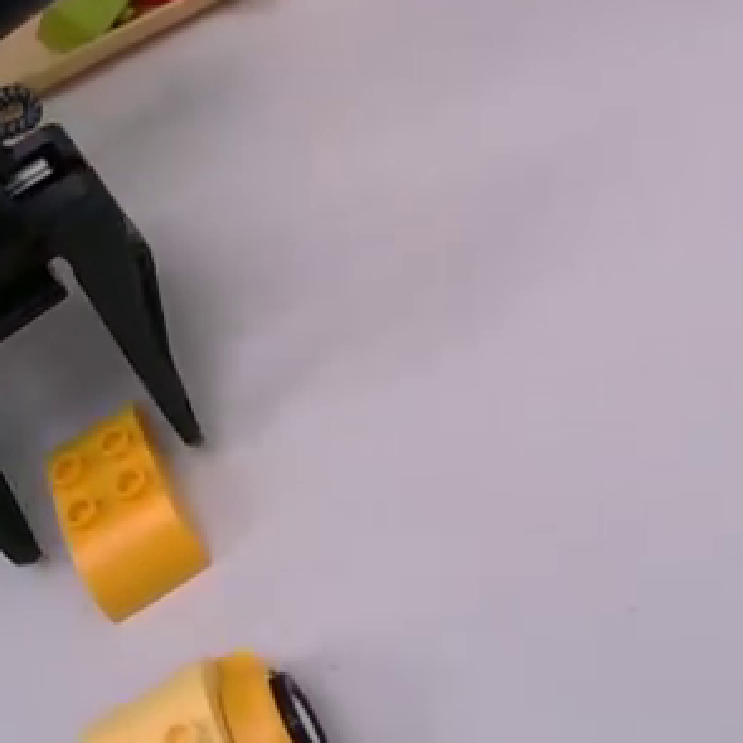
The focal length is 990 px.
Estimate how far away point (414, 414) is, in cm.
29.8
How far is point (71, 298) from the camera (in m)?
0.370
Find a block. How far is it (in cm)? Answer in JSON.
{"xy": [134, 540], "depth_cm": 27.4}
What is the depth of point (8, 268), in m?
0.287
